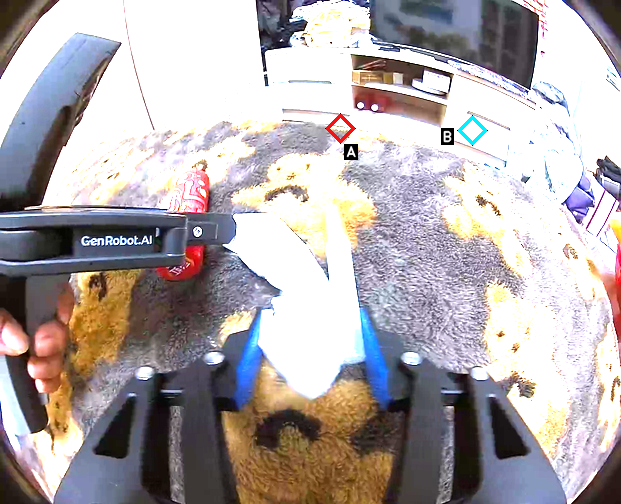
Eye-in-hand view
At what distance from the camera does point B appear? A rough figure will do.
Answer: 87 centimeters.
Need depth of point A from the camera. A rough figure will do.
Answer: 26 centimeters.
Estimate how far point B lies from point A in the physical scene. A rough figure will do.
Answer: 109 centimeters.
